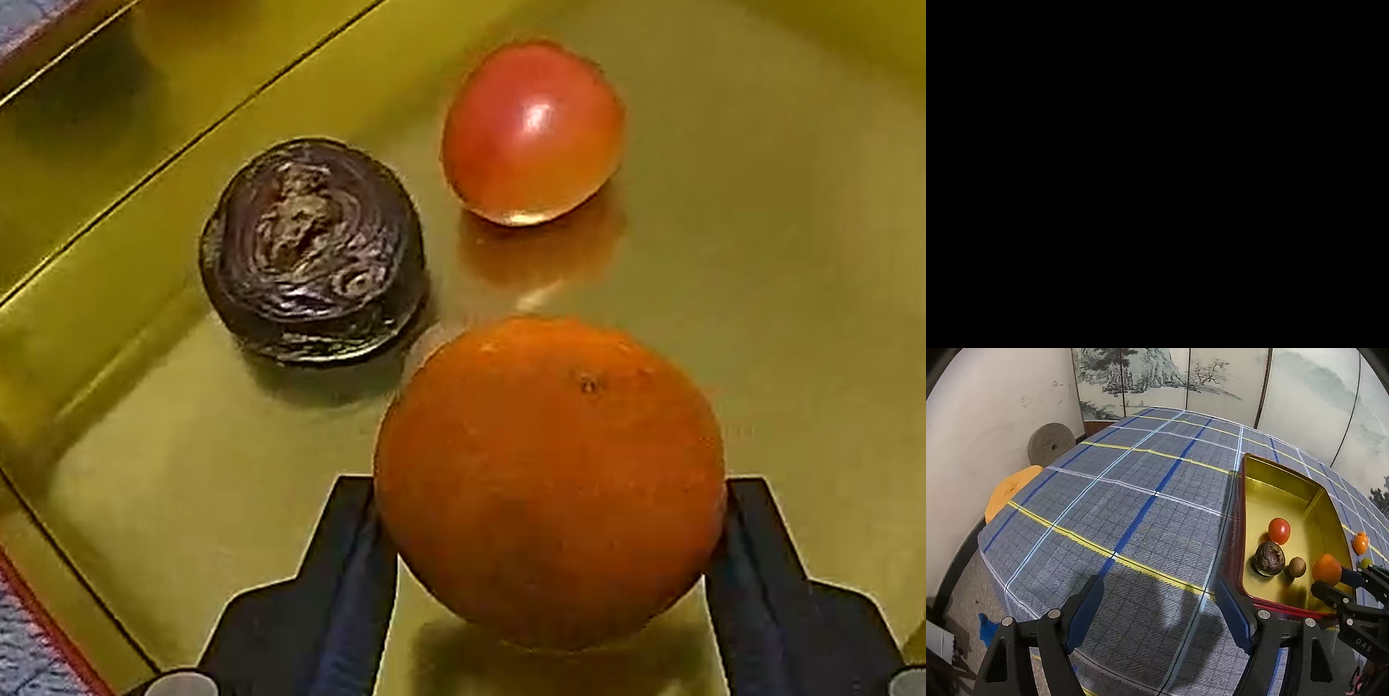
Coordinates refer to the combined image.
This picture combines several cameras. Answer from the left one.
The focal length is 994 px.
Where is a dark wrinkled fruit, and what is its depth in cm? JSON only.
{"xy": [315, 253], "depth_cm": 15.9}
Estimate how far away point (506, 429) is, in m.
0.10
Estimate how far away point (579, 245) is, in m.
0.19
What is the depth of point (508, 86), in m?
0.17
